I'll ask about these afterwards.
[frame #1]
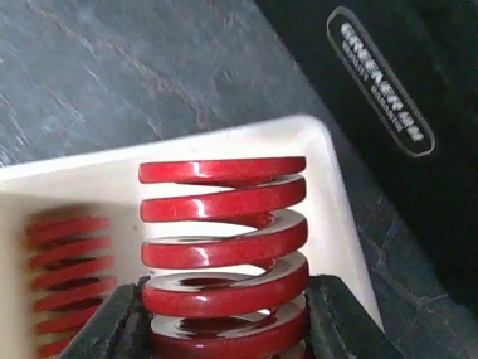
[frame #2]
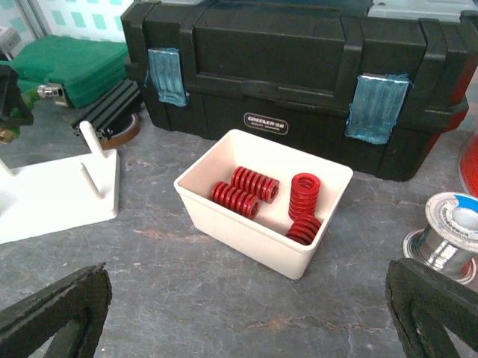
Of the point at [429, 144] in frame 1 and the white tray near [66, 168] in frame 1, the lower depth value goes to the white tray near [66, 168] in frame 1.
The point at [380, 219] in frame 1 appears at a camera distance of 0.223 metres.
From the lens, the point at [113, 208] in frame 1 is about 0.183 metres away.
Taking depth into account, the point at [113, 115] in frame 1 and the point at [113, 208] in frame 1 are 0.045 metres apart.
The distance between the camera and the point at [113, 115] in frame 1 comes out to 0.206 metres.
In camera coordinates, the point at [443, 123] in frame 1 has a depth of 0.155 metres.
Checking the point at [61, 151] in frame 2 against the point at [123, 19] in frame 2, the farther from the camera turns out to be the point at [61, 151] in frame 2.
